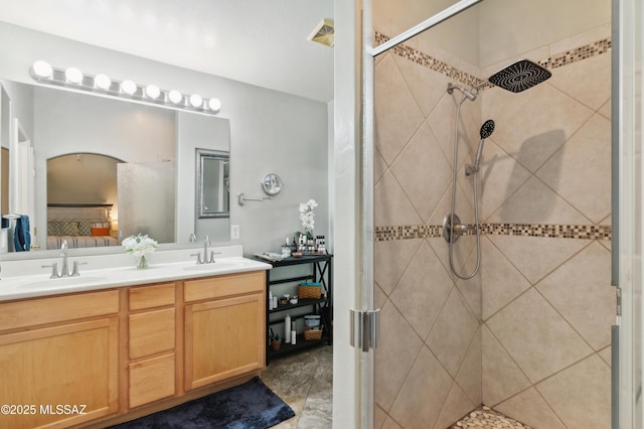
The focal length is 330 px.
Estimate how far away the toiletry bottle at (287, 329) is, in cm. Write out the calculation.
Opposite edges: (287, 314), (287, 343)
Real size ≈ 26.2 cm
Apparent size = 343 - 314 = 29 px
Distance from the camera = focal length · real size / apparent size = 330 · 26.2 / 29 = 298.1 cm
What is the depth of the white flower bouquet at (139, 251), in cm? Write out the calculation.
Opposite edges: (126, 237), (147, 267)
Real size ≈ 25.5 cm
Apparent size = √((147 - 126)² + (267 - 237)²) = 37 px
Distance from the camera = focal length · real size / apparent size = 330 · 25.5 / 37 = 227.4 cm
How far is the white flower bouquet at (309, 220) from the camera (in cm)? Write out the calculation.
Opposite edges: (310, 199), (304, 233)
Real size ≈ 33.5 cm
Apparent size = √((310 - 304)² + (233 - 199)²) = 35 px
Distance from the camera = focal length · real size / apparent size = 330 · 33.5 / 35 = 315.9 cm
